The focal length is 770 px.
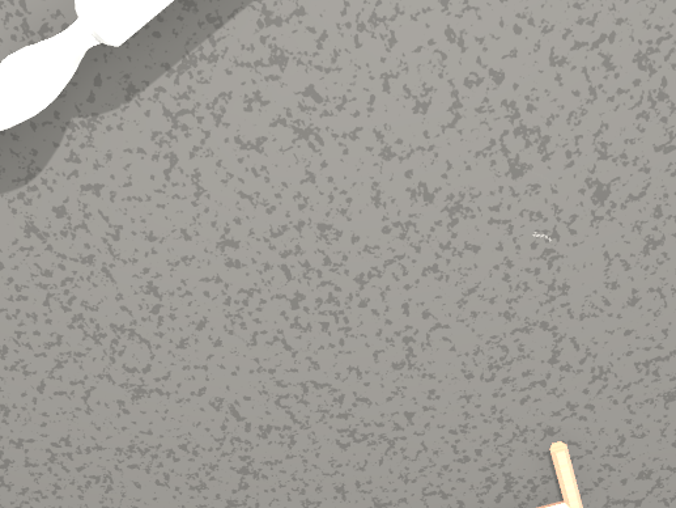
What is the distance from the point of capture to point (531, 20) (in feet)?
0.55

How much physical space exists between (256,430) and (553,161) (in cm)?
10.8

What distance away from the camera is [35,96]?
165mm

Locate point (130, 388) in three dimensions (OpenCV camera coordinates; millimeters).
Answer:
(-57, 36, 208)

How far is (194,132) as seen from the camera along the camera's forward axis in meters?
0.18

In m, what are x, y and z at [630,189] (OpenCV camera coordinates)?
(0.071, -0.016, 0.186)

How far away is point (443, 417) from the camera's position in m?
0.21

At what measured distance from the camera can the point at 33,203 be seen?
0.606 feet

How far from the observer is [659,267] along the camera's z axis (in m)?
0.20

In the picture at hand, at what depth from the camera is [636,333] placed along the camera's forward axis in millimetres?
204

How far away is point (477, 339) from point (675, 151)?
0.07 meters

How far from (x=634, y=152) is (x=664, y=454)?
94mm

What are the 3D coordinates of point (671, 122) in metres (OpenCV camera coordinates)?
(0.078, -0.031, 0.179)

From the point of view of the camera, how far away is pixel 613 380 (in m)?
0.21

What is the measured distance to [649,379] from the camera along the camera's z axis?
210 millimetres
